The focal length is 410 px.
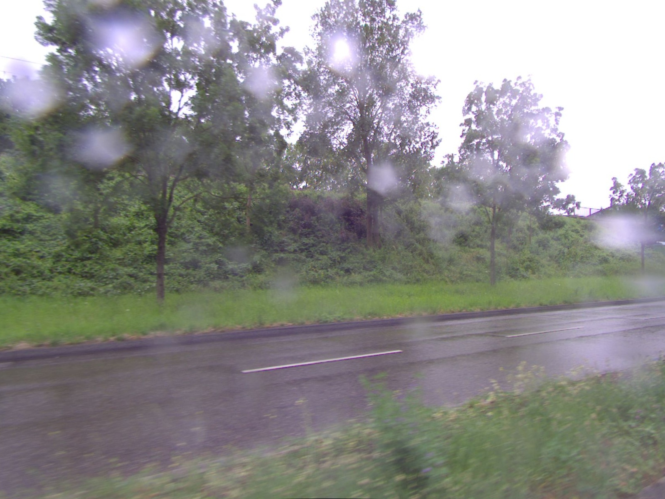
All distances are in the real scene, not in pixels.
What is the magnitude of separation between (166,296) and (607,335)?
11614mm

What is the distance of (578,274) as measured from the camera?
25.9 m

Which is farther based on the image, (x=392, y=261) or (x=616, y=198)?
(x=616, y=198)

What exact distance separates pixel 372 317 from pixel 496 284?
10420 mm

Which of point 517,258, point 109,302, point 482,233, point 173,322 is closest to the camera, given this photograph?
point 173,322

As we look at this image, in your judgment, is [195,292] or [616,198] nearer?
[195,292]

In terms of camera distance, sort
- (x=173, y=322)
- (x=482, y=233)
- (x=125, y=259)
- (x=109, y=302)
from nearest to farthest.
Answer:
(x=173, y=322) → (x=109, y=302) → (x=125, y=259) → (x=482, y=233)

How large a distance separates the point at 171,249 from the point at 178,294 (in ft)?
16.8

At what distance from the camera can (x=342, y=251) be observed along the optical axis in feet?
67.5

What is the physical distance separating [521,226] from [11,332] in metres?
34.6

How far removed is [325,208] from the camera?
24.6 meters

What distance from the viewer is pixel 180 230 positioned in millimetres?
18956

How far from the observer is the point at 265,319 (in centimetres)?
995

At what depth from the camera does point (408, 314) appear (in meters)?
11.7

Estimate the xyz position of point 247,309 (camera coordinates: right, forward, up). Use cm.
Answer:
(-219, 1046, -147)

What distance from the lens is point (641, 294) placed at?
18.4m

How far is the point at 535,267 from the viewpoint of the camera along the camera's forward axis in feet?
84.9

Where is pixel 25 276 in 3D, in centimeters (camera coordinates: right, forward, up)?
(-1017, 1351, -86)

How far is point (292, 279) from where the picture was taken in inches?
688

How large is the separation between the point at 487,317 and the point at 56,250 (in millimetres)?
15677

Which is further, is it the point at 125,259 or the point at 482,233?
the point at 482,233

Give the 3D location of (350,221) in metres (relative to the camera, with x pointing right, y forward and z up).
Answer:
(1.14, 25.73, 1.68)

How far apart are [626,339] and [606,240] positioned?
36003 mm
